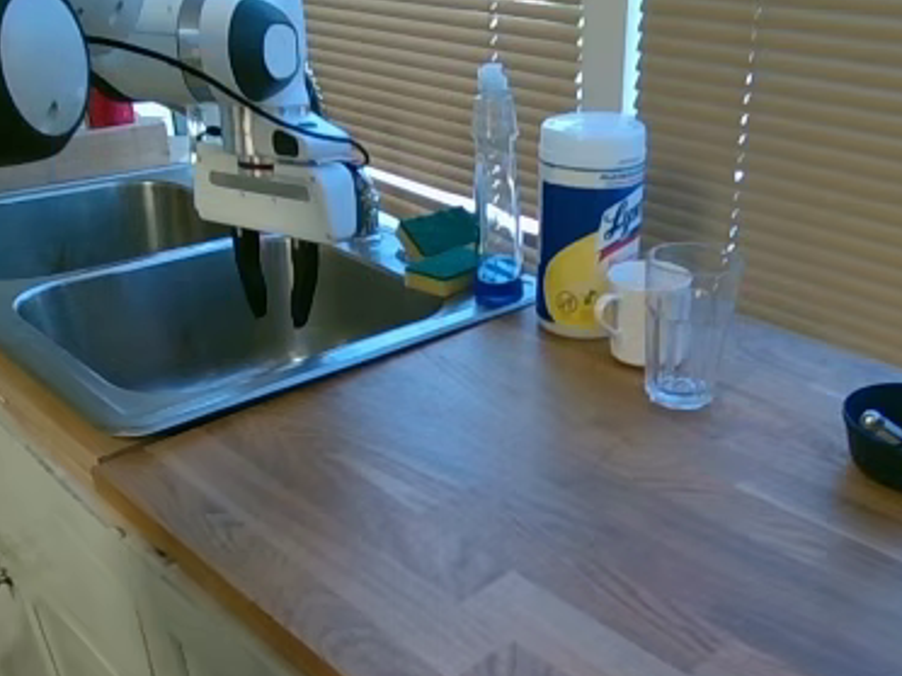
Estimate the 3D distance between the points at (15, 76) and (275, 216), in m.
0.520
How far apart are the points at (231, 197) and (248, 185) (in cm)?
2.9
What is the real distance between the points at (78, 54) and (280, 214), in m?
0.483
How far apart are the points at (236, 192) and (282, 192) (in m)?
0.066
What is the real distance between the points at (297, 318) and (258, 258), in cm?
7.9
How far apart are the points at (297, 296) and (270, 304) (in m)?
0.068
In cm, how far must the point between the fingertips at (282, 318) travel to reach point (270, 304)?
2.8
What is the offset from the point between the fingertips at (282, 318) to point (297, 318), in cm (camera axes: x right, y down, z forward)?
2.2, 0.5, -2.8
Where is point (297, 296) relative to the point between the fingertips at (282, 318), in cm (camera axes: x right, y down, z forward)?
2.5, -1.6, -4.0
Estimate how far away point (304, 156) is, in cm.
88.9
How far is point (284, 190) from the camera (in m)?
0.940
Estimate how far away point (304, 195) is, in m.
0.928
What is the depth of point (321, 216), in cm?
92.0
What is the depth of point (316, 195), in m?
0.910
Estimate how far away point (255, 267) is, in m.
1.014
